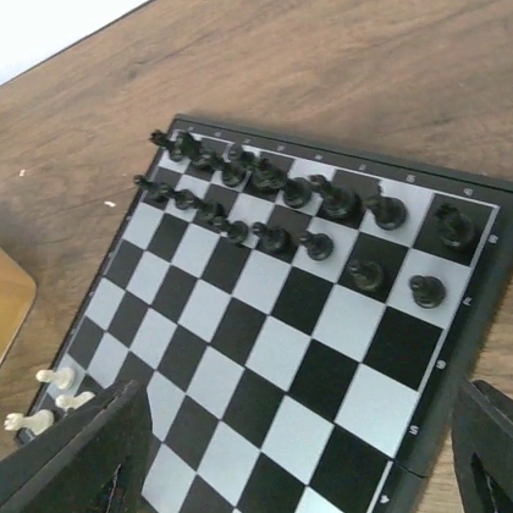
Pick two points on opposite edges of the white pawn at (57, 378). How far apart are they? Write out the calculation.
True size ≈ 2.5 cm
Edge pixels: (36, 378), (73, 378)
Apparent size = 73 - 36 = 37 px
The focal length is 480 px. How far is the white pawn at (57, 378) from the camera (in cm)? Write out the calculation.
Distance from the camera = focal length × true size / apparent size = 480 × 2.5 / 37 = 32.4 cm
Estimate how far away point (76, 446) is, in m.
0.068
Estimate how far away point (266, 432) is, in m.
0.251
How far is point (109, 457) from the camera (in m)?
0.081
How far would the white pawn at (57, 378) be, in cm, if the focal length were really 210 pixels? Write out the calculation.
Distance from the camera = focal length × true size / apparent size = 210 × 2.5 / 37 = 14.2 cm
